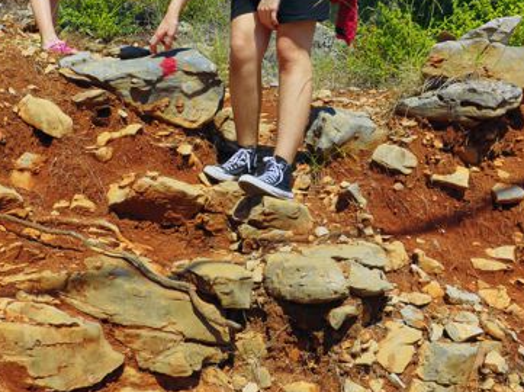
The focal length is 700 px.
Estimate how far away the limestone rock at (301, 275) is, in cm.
295.3
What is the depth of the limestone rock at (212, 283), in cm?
297.7
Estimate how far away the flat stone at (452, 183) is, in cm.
362.7
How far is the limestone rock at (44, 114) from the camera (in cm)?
341.3
